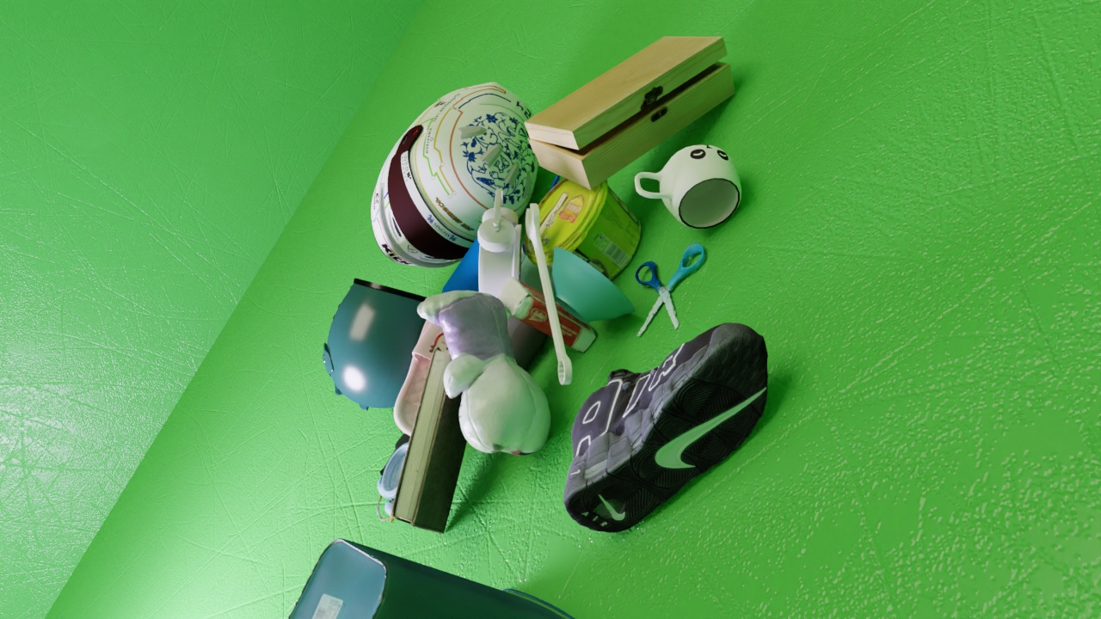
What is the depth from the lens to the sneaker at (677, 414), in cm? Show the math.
Edge pixels: (564, 494), (766, 344)
Actual size across the view ≈ 24.5 cm
Size in pixels = √((766 − 564)² + (494 − 344)²) = 252 px
Focal length ≈ 790 px
Distance = focal length × actual size / size in pixels = 790 × 24.5 / 252 = 76.8 cm
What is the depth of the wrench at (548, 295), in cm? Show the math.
Edge pixels: (529, 206), (567, 385)
Actual size across the view ≈ 21.6 cm
Size in pixels = √((567 − 529)² + (385 − 206)²) = 183 px
Distance = focal length × actual size / size in pixels = 790 × 21.6 / 183 = 93.2 cm
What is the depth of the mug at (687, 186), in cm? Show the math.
Edge pixels: (634, 186), (741, 186)
Actual size across the view ≈ 12.3 cm
Size in pixels = 741 − 634 = 107 px
Distance = focal length × actual size / size in pixels = 790 × 12.3 / 107 = 90.8 cm
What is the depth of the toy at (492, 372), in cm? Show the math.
Edge pixels: (459, 290), (515, 454)
Actual size across the view ≈ 20.4 cm
Size in pixels = √((515 − 459)² + (454 − 290)²) = 173 px
Distance = focal length × actual size / size in pixels = 790 × 20.4 / 173 = 93.2 cm
